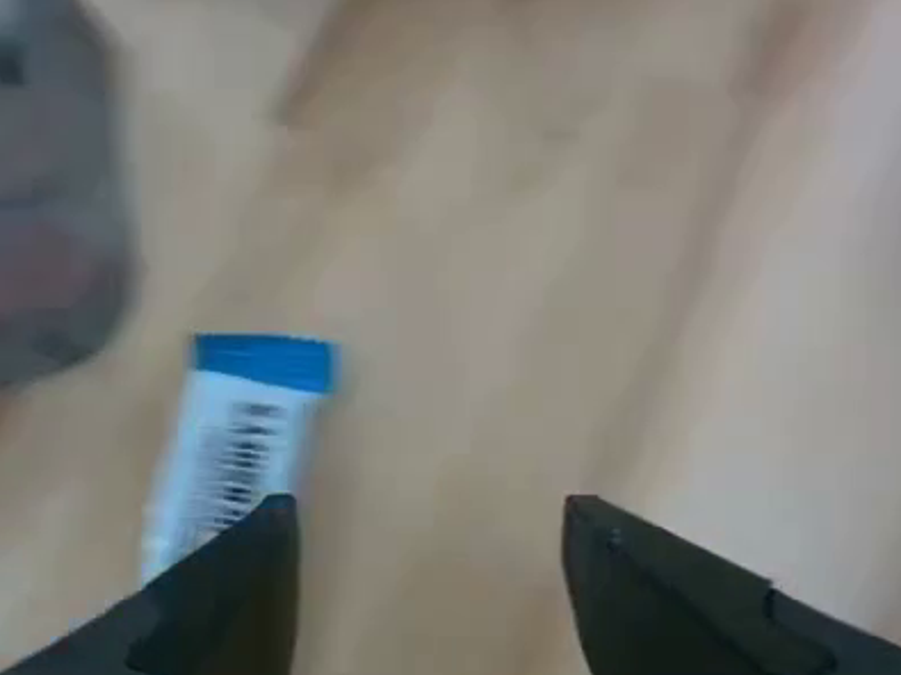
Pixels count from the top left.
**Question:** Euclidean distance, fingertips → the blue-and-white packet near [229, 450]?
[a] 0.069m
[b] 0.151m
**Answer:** [a]

